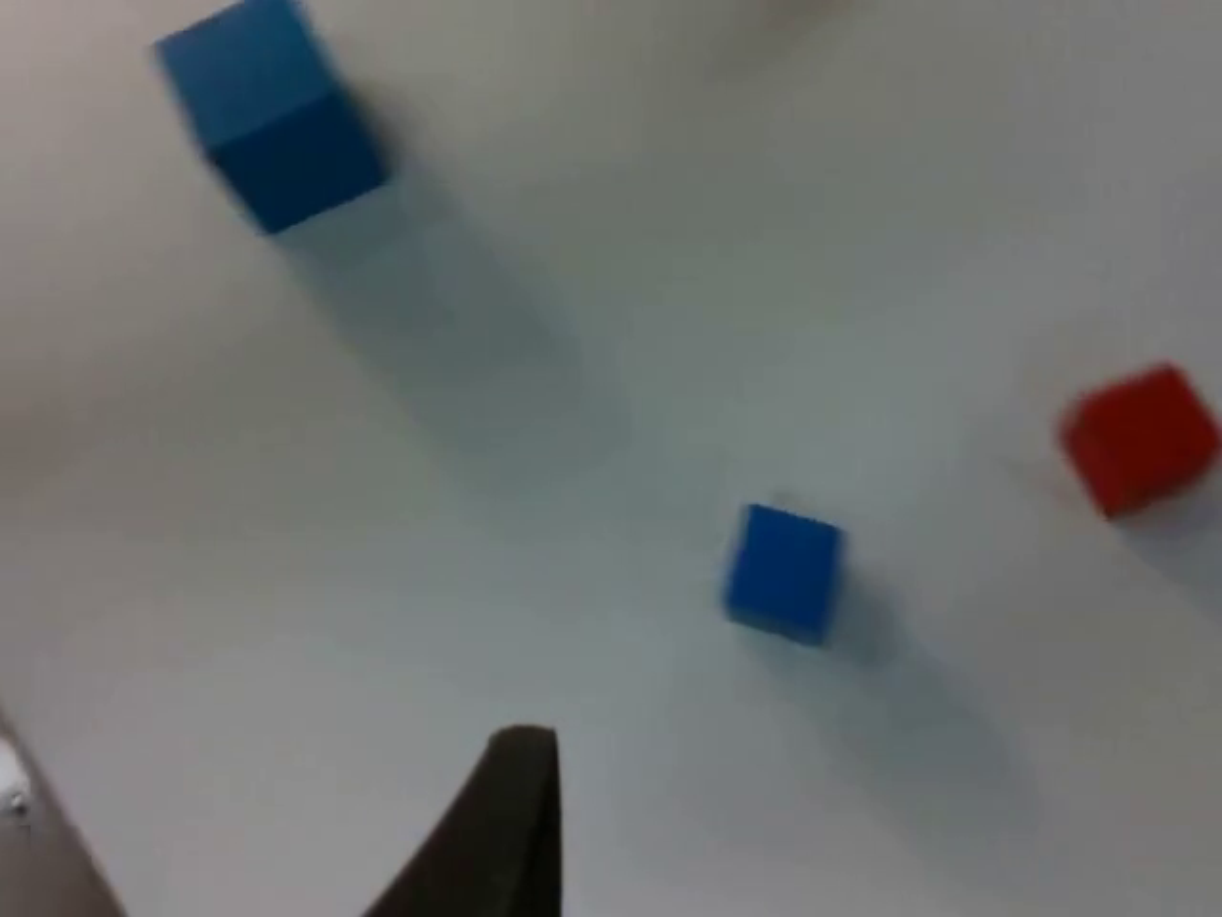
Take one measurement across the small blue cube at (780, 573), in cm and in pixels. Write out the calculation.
Real span ≈ 3.0 cm
Opposite edges: (731, 561), (839, 589)
Span in pixels = √((839 − 731)² + (589 − 561)²) = 112 px
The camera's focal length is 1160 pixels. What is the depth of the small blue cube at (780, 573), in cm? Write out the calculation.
Depth = focal length × real span / span in pixels = 1160 × 3.0 / 112 = 31.1 cm
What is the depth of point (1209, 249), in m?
0.374
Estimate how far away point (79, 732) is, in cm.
35.1
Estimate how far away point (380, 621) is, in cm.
35.5
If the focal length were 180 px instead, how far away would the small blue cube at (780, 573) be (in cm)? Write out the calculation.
Depth = focal length × real span / span in pixels = 180 × 3.0 / 112 = 4.8 cm
